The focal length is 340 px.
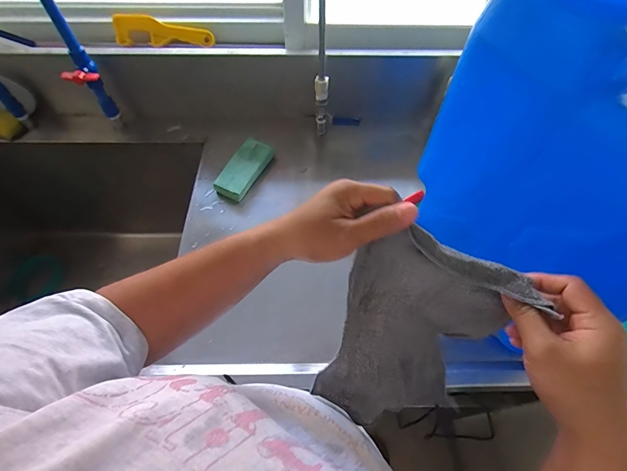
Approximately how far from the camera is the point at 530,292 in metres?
0.278

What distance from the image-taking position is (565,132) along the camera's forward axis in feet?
1.065

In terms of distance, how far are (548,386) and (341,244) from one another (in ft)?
0.604

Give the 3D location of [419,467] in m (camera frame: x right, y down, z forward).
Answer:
(0.359, 0.786, 1.146)

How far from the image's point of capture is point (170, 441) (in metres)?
0.194

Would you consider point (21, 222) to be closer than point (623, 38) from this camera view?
No

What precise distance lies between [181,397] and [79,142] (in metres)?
0.778

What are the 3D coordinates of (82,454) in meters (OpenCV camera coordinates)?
(-0.114, 0.108, 0.167)

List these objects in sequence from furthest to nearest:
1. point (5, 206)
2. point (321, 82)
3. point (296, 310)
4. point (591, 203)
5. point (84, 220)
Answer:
point (84, 220), point (5, 206), point (321, 82), point (296, 310), point (591, 203)

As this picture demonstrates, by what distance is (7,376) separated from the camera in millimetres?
207

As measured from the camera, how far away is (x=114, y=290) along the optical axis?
332mm

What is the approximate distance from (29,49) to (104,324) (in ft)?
2.335

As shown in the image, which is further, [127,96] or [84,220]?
[84,220]

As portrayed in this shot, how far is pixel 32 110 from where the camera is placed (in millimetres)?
782

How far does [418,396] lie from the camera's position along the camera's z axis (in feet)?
1.408

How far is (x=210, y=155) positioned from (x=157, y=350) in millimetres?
510

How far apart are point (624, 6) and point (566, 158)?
12.6 centimetres

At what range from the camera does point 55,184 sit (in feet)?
2.922

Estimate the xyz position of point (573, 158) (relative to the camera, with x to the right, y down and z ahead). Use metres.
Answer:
(0.252, -0.075, 0.328)

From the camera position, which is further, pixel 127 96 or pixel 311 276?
pixel 127 96

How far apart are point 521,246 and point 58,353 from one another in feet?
1.521

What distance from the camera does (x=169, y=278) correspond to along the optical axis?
1.080 ft

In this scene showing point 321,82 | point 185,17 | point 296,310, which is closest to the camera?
point 296,310
